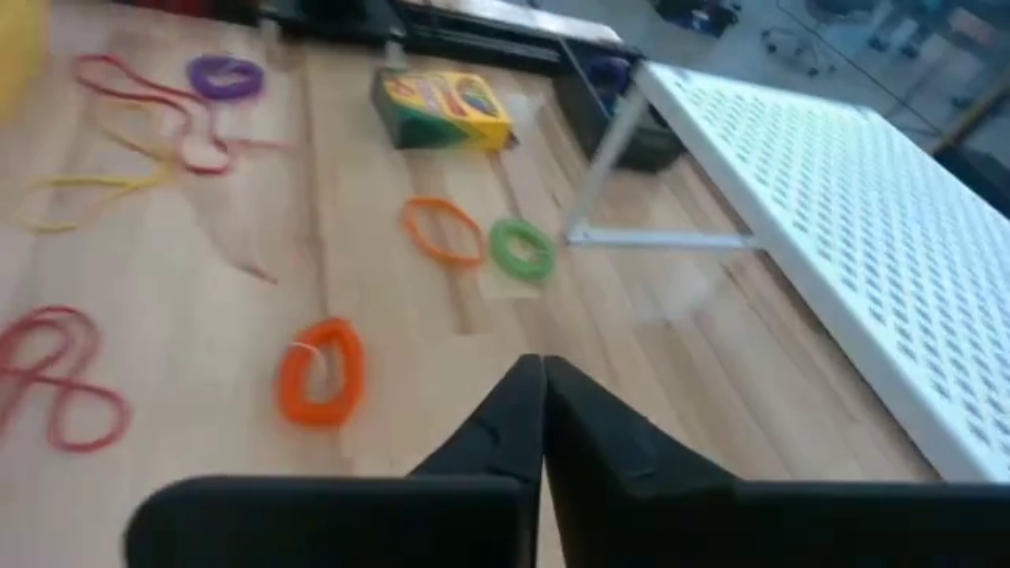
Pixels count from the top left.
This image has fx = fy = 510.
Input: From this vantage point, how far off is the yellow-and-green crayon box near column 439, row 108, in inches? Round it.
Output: About 16 in.
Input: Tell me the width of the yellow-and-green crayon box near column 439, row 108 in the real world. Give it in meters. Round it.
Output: About 0.10 m.
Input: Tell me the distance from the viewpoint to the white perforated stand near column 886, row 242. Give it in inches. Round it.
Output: About 9 in.
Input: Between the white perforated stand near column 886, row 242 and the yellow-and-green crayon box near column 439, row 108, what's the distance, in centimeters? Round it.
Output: About 31 cm.
